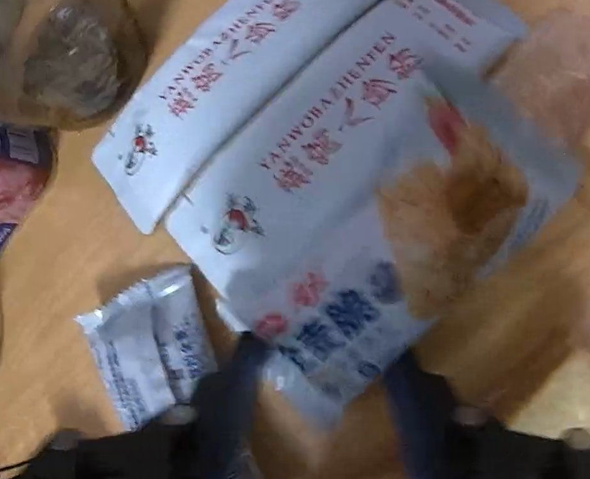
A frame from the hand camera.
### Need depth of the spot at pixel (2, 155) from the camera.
Somewhere near 136 millimeters.

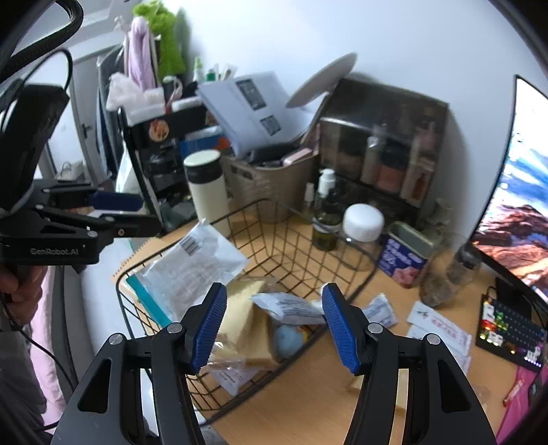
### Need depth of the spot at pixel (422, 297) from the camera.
Somewhere near 291 millimeters.

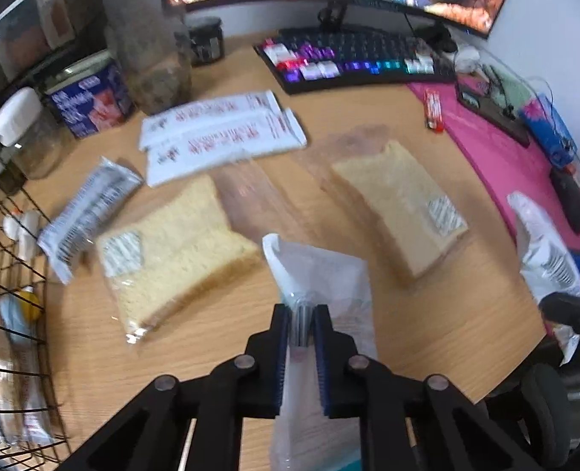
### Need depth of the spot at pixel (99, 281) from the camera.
Somewhere near 165 millimeters.

